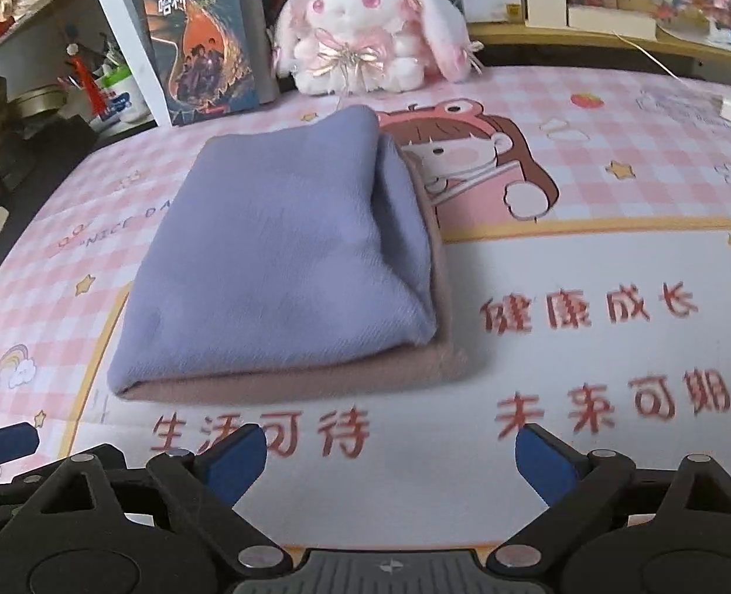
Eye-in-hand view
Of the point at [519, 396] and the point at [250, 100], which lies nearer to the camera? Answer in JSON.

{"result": "point at [519, 396]"}

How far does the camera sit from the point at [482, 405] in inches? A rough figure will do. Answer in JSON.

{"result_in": 8}

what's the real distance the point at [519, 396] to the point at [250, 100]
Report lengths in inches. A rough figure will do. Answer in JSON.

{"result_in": 18}

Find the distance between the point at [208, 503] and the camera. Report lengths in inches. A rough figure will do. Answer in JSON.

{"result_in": 3}

